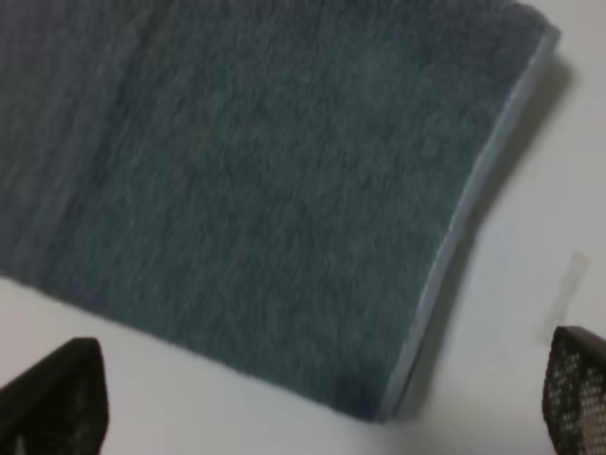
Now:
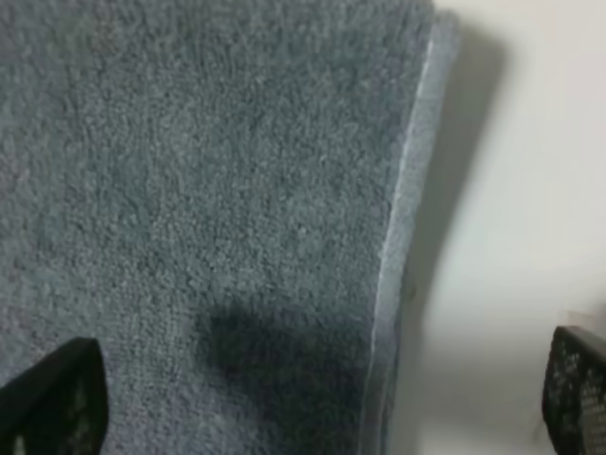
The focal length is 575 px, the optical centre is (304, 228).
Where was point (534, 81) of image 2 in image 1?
[579, 97]
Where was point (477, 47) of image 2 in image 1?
[552, 69]
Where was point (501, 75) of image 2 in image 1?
[562, 88]
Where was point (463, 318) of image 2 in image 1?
[503, 234]
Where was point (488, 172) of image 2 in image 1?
[541, 143]
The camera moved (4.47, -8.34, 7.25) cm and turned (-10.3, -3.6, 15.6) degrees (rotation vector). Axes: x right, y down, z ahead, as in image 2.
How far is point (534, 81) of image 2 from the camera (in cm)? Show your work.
In image 1: (579, 97)
Lens distortion: small
Without the rotation = (579, 97) rotated by (10.3, 3.6, -15.6) degrees = (581, -107)
Disparity in y = -107 − 81 = -188 px
Pixels from centre = -107 − 228 = -335 px
Depth = (focal length × move down − pixels from centre × move ahead) / disparity = (575 × (-8.34) − (-335) × 7.25) / (-188) = (-4795.5 − (-2428.75)) / (-188) = -2366.75 / (-188) = 12.6 cm
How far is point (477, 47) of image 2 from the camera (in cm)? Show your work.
In image 1: (552, 69)
Lens distortion: small
Without the rotation = (552, 69) rotated by (10.3, 3.6, -15.6) degrees = (545, -130)
Disparity in y = -130 − 47 = -177 px
Pixels from centre = -130 − 228 = -358 px
Depth = (focal length × move down − pixels from centre × move ahead) / disparity = (575 × (-8.34) − (-358) × 7.25) / (-177) = (-4795.5 − (-2595.5)) / (-177) = -2200 / (-177) = 12.4 cm
